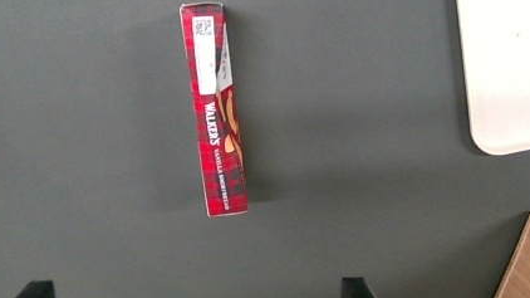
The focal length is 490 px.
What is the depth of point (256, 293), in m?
0.63
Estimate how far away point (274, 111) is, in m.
0.58
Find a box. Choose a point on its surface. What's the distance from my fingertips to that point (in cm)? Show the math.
Where the fingertips would meet: pixel (194, 282), depth ≈ 16.3 cm
Box: pixel (216, 108), depth ≈ 47.2 cm
Forward = object depth − fingertip depth = 47.2 − 16.3 = 30.9 cm
Right of the fingertips ≈ -0.2 cm
Down from the fingertips ≈ -6.9 cm
Straight-line distance = √(forward² + right² + down²) = √(30.9² + (-0.2)² + (-6.9)²) = 31.7 cm
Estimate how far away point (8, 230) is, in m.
0.61
